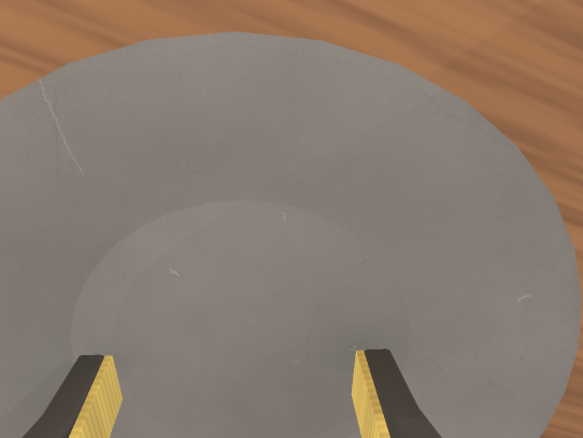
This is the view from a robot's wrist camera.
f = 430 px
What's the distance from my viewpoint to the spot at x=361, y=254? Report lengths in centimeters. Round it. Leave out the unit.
13
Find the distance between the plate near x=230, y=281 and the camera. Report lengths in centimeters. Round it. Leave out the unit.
13
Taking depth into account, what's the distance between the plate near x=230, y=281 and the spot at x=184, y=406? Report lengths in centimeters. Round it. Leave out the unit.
6
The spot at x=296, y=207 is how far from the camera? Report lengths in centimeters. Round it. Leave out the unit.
13
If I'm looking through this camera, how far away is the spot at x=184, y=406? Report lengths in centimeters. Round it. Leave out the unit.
15
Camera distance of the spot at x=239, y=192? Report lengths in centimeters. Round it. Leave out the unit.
12
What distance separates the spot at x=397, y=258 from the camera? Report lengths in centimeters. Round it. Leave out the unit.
13
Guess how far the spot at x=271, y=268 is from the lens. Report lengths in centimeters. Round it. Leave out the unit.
13
